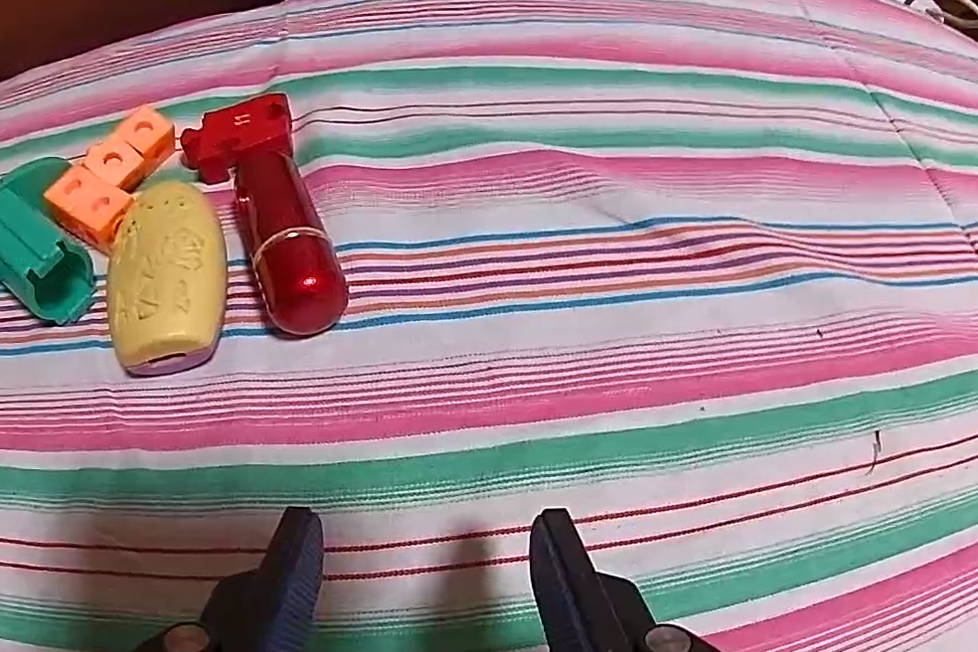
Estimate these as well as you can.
Q1. Say which is more distant from the camera: the striped bedspread located at 678,216 or the red tube located at 297,270.
(1) the striped bedspread
(2) the red tube
A1. (1)

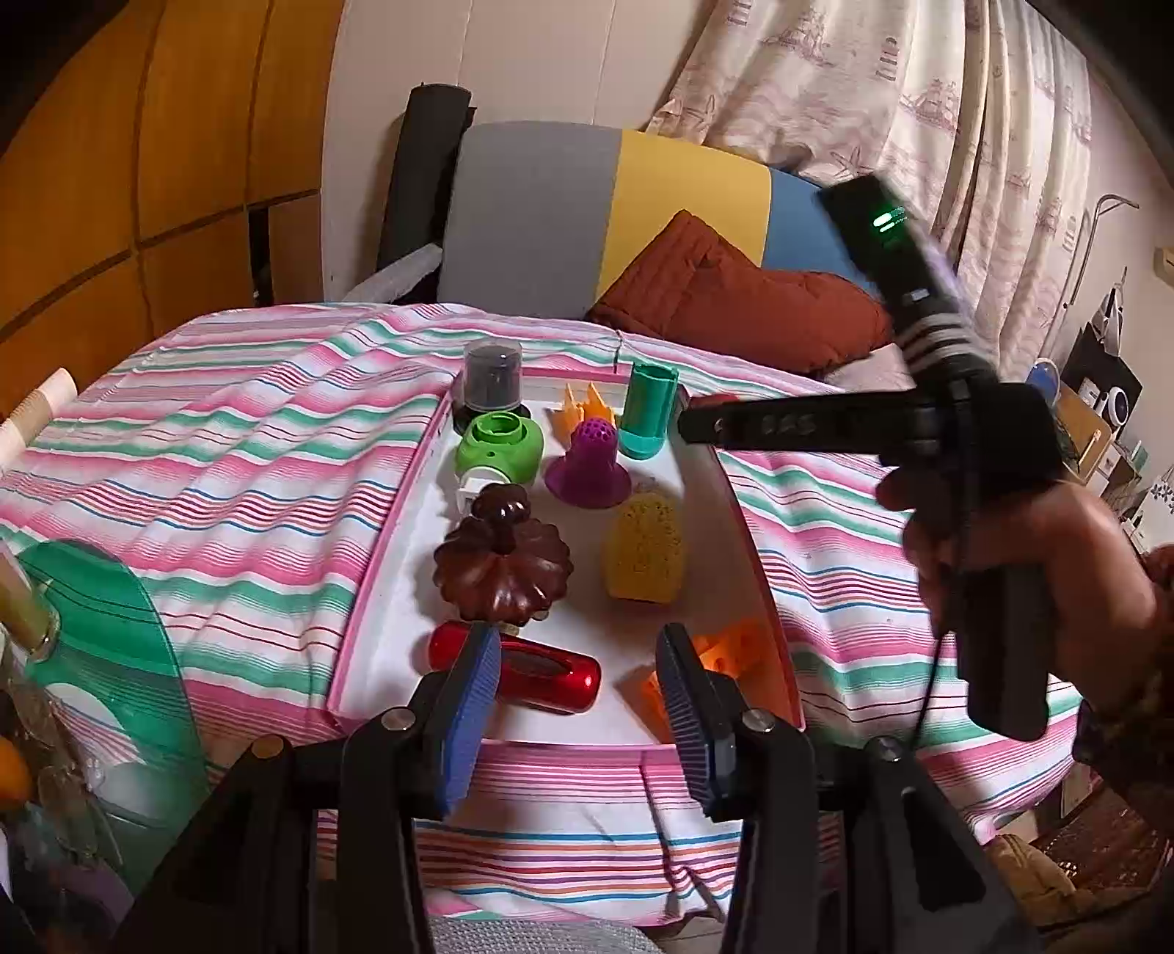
Q2. Say which is more distant from the camera: the brown pumpkin located at 503,564 or the yellow sponge located at 646,544.
(1) the brown pumpkin
(2) the yellow sponge
A2. (2)

